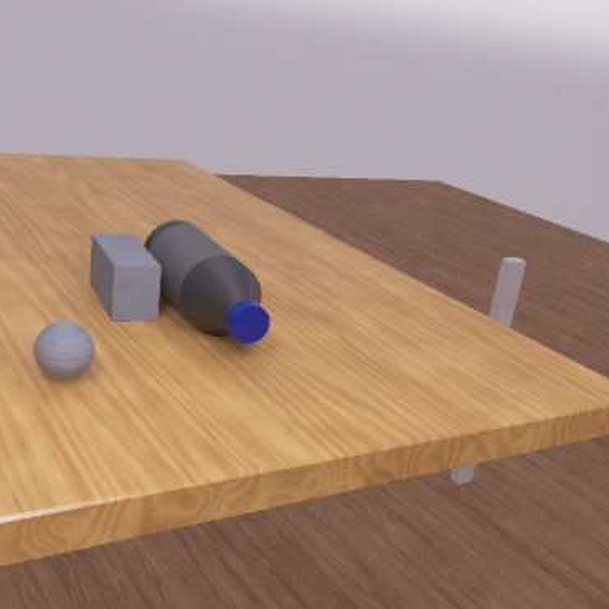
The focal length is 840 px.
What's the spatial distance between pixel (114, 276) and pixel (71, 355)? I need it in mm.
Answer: 130
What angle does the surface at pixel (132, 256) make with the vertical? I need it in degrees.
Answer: 90
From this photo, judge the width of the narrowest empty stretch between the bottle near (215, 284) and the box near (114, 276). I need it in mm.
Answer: 6
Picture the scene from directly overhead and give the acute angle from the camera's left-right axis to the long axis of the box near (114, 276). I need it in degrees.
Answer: 66
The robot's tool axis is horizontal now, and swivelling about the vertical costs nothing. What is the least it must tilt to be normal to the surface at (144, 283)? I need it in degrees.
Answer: 0
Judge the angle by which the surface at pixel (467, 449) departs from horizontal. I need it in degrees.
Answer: 90
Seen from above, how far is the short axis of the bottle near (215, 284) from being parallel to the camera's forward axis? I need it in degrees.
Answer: 64
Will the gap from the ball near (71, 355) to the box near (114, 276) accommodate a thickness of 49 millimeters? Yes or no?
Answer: Yes
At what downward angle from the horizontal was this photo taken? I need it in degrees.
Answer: 18
